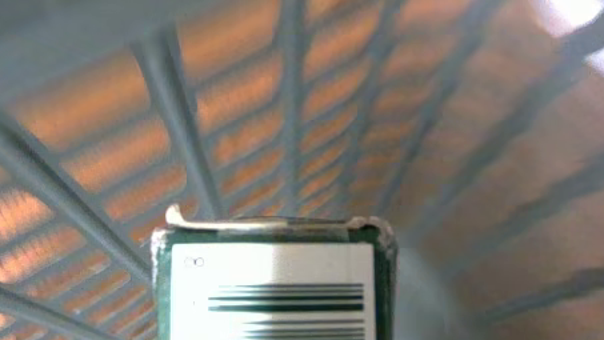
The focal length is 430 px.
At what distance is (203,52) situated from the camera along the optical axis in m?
0.092

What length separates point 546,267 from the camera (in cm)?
19.9

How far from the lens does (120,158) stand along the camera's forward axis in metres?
0.100

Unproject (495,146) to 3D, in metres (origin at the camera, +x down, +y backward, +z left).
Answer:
(-0.010, -0.186, -0.080)

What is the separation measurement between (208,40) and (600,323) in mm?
200

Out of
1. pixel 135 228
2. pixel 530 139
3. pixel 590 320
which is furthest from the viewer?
pixel 590 320

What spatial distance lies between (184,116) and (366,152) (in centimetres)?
10.1

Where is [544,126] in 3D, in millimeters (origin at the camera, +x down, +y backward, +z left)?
(-16, -162, -87)

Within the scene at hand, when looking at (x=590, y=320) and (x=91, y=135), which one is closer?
(x=91, y=135)

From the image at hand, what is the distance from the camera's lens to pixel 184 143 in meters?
0.110

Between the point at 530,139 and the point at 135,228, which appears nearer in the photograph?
the point at 135,228

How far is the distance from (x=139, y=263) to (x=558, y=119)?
0.506ft

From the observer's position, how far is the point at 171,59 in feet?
0.288

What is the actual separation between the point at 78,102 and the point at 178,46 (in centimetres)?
2.2

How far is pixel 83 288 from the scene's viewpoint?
5.39 inches

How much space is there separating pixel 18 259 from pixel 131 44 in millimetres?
68

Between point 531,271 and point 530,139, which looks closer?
point 530,139

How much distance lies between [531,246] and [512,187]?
0.031 metres

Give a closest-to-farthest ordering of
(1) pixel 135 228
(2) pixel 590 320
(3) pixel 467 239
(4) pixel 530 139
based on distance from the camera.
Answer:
1. (1) pixel 135 228
2. (4) pixel 530 139
3. (2) pixel 590 320
4. (3) pixel 467 239

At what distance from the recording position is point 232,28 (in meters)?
0.092

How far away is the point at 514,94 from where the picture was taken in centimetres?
16.5

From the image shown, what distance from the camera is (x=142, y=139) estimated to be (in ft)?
0.328

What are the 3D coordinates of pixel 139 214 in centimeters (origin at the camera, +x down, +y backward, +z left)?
(1.3, -12.3, 4.7)
